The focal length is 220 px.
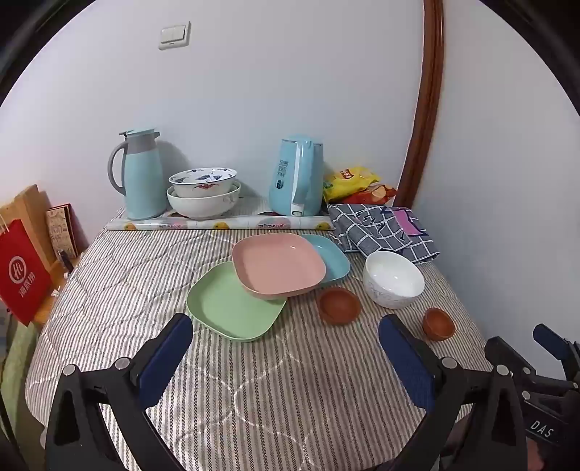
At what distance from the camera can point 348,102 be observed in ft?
1.776

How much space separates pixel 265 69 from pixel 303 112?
17.2 centimetres

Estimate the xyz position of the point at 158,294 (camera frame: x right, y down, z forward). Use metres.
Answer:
(-0.222, 0.075, 0.339)

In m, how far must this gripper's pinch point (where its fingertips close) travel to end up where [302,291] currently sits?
0.192

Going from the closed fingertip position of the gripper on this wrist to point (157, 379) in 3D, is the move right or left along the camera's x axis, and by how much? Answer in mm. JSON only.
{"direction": "left", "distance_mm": 48}

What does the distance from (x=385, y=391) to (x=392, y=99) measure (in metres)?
0.782

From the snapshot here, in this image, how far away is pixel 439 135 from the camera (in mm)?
528

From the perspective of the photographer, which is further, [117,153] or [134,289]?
[117,153]

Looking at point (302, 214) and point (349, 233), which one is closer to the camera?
point (349, 233)

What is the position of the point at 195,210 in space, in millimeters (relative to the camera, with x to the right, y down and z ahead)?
(-205, -95, 472)

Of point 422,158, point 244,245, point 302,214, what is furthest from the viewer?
point 422,158

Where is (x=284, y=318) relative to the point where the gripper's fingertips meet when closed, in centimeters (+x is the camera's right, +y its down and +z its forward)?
(-0.3, 6.9, 20.8)

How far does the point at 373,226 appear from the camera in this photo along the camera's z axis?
51.4cm

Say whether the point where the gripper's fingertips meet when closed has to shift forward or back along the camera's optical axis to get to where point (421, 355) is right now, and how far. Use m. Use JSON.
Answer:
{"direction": "back", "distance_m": 0.063}

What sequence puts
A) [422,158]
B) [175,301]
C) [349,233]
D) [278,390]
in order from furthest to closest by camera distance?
[422,158]
[349,233]
[175,301]
[278,390]

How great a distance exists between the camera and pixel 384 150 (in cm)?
65.0

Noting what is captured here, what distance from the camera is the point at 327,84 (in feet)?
1.652

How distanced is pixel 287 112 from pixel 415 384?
2.155 ft

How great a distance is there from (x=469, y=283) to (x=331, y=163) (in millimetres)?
562

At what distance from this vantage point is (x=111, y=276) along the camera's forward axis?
0.348m

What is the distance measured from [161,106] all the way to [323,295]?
64.4 centimetres

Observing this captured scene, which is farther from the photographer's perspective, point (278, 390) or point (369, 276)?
point (369, 276)

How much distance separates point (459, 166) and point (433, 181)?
131 mm

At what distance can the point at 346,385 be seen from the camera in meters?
0.255

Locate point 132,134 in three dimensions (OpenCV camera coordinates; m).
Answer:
(-0.368, -0.281, 0.383)

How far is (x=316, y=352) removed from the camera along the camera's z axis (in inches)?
11.54

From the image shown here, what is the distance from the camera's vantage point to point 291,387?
25.0 centimetres
